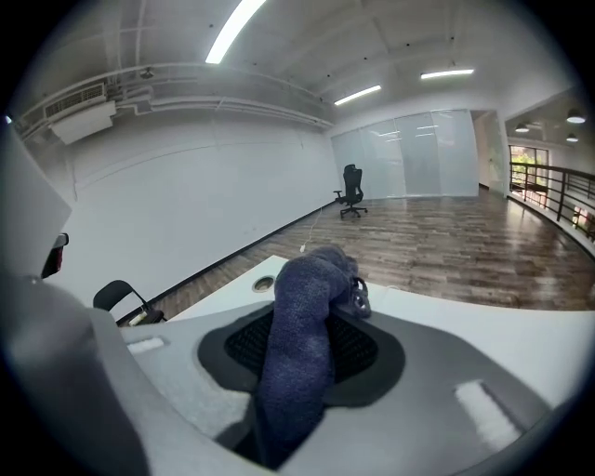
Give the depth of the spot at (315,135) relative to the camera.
approx. 3.83 m

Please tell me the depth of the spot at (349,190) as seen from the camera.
approx. 2.68 m

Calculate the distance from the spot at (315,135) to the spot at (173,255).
approx. 4.69 m

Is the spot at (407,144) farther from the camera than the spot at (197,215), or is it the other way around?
the spot at (407,144)

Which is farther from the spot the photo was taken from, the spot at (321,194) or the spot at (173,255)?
the spot at (321,194)

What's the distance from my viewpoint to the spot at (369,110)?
approx. 2.95 m

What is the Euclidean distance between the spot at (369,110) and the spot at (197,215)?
approx. 4.92 m

